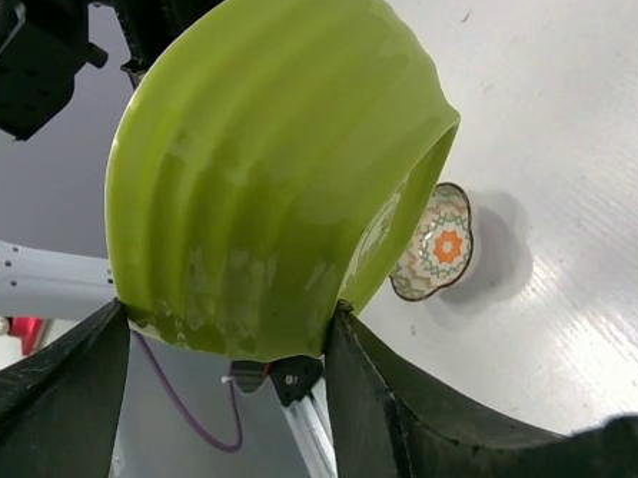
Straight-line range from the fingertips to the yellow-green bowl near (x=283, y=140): 57 mm.
